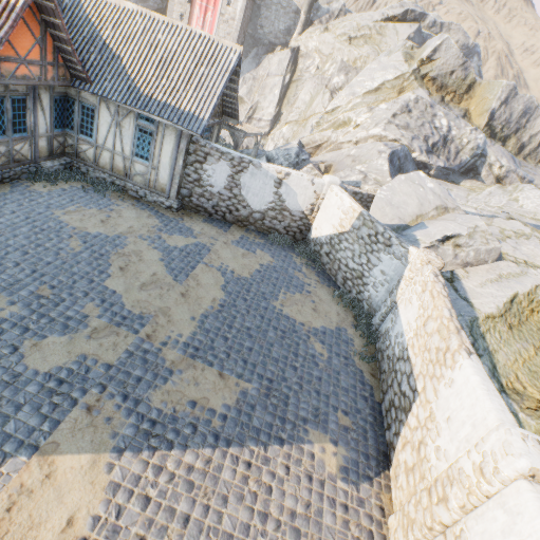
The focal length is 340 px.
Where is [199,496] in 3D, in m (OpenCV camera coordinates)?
(-1.22, 3.87, 5.73)

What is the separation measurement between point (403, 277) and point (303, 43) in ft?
129

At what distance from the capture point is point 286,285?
12.3 m

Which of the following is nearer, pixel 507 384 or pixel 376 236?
pixel 507 384

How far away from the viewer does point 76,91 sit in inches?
503

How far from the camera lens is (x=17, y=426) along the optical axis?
5.62 m

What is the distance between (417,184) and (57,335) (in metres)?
15.1

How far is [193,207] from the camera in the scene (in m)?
14.6

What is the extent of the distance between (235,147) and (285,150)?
7.07 meters

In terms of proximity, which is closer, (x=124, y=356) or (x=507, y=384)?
(x=124, y=356)

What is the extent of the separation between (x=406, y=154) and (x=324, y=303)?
13.5m

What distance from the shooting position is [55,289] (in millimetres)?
8416

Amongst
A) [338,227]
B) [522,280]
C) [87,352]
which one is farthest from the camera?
[338,227]

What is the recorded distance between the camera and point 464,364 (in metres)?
6.53

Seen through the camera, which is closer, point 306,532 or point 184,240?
point 306,532

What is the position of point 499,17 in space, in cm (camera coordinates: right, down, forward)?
(5179, -5716, 7861)

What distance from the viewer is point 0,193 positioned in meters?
11.0

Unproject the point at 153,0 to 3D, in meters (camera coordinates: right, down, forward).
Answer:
(-14.11, -32.51, 40.60)

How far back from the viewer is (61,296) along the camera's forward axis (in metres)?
8.29

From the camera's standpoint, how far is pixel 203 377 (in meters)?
7.76

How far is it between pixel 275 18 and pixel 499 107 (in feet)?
92.4

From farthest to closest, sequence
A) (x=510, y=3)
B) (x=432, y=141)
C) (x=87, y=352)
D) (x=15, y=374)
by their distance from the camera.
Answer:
(x=510, y=3), (x=432, y=141), (x=87, y=352), (x=15, y=374)

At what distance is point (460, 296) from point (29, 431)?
11169 mm
